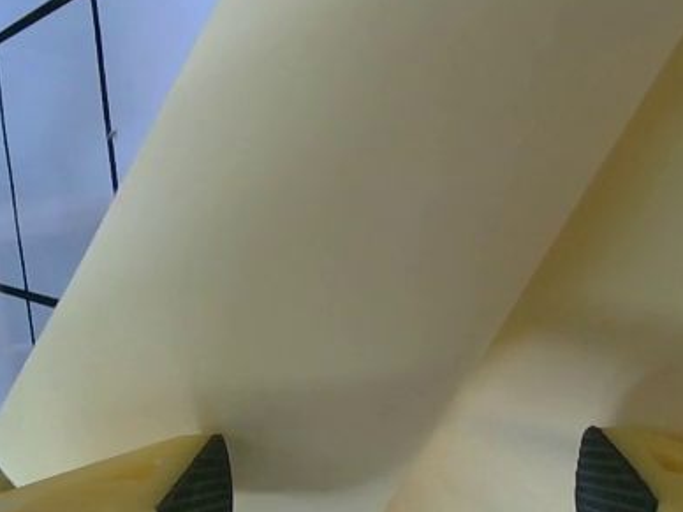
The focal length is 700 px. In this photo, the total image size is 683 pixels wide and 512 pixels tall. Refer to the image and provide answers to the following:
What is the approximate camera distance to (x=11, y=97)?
0.871 ft

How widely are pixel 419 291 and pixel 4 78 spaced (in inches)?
9.36

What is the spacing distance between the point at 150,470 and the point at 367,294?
0.033 m

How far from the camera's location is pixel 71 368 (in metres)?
0.109

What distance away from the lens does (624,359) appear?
0.091 metres

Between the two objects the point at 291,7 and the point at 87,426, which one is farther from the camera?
the point at 87,426

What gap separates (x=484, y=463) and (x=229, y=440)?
0.135ft

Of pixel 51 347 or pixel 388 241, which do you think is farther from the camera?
pixel 51 347

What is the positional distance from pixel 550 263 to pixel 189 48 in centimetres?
10.5

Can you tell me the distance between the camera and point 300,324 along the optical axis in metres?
0.095

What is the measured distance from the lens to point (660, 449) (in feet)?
0.264

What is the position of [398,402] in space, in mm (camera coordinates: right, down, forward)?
(8, 20, 97)

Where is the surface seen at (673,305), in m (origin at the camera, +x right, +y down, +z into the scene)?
(0.041, 0.006, 0.084)

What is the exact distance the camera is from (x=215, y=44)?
0.088m

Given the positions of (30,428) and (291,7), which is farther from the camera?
(30,428)

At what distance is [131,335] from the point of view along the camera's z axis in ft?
0.341

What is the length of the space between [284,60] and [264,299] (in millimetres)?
32

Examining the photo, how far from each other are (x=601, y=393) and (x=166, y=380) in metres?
0.062

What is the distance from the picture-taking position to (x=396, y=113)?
83 millimetres

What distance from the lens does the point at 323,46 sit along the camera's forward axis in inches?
3.27

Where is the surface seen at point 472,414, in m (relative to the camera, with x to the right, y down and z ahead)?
(0.021, 0.026, 0.114)
